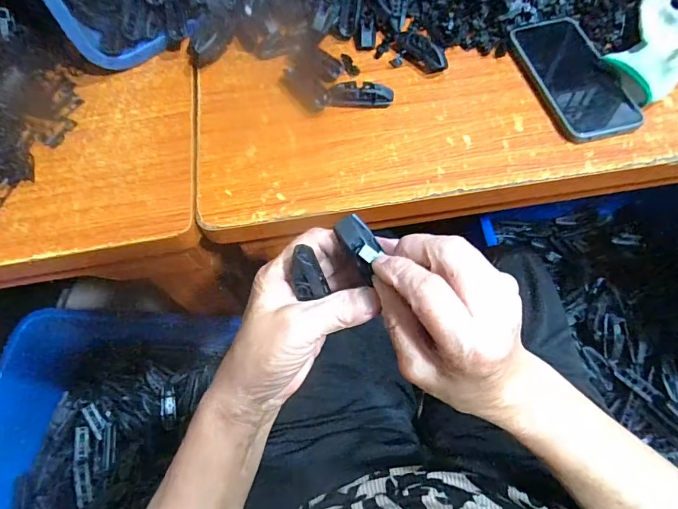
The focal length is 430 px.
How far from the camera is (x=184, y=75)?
1.668 feet

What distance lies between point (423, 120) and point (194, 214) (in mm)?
256

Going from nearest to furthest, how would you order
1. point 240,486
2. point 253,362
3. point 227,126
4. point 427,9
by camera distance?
point 253,362, point 240,486, point 227,126, point 427,9

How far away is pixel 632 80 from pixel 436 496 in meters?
0.44

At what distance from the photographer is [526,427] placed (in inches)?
10.87

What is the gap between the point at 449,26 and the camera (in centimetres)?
49.6

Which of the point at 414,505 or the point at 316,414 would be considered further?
the point at 316,414

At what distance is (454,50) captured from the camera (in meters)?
0.50

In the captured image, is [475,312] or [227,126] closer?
[475,312]

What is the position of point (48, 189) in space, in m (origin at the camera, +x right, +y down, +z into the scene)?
(-0.304, -0.068, 0.445)

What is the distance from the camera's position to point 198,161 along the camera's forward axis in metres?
0.44

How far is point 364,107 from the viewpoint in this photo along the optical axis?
0.47 meters

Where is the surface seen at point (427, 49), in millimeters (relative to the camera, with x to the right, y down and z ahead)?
(99, -229, 476)

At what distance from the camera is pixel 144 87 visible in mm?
508

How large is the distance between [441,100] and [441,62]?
4.4 centimetres

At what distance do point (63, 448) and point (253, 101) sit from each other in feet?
2.21

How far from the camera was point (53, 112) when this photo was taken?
1.598ft

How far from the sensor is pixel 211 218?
0.41 meters

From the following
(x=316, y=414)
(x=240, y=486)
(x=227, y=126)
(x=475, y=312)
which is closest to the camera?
(x=475, y=312)

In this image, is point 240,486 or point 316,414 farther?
point 316,414

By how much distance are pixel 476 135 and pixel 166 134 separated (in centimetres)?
33.1

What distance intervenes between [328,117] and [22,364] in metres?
0.65

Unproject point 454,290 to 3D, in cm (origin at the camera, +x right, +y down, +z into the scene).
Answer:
(6.4, 2.0, 23.5)
